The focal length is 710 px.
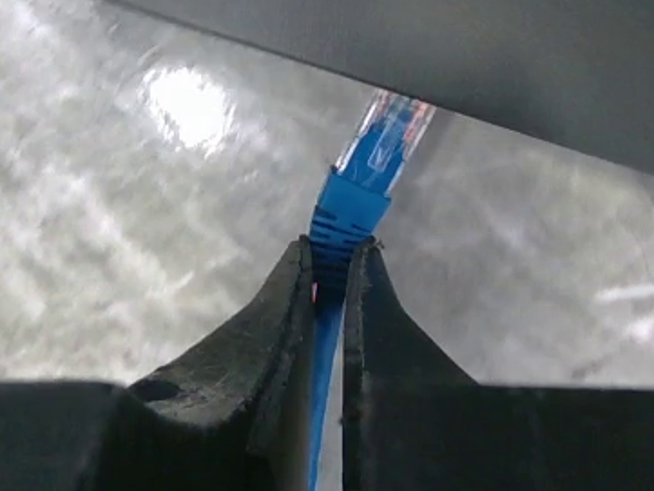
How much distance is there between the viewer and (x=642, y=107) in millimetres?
121

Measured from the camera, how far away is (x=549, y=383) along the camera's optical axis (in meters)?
0.16

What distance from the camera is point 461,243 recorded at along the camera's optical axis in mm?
157

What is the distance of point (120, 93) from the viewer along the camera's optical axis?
0.16 m

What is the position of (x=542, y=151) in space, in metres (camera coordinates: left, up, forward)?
(-0.046, 0.020, 0.150)

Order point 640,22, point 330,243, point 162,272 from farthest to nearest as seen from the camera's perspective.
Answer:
point 162,272
point 330,243
point 640,22

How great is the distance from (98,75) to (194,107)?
0.02 metres

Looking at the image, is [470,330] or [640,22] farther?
[470,330]

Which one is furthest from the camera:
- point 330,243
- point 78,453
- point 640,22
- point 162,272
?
point 162,272

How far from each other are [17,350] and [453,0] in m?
0.13

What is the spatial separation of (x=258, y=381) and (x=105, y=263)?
97 mm

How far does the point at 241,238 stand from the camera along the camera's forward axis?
0.16 m

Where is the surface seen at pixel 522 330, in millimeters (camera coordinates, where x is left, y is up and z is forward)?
(-44, -19, 161)

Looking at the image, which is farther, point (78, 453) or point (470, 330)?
point (470, 330)

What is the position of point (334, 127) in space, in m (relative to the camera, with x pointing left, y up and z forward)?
(-0.002, 0.026, 0.153)

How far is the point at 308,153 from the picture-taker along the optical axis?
0.509ft

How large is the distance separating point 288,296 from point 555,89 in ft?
0.19

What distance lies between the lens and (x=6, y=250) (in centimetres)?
16.9

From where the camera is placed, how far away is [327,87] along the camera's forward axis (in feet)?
0.50

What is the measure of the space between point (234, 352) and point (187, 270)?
78 millimetres

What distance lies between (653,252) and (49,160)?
135mm

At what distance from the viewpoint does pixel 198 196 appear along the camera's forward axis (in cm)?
16.0
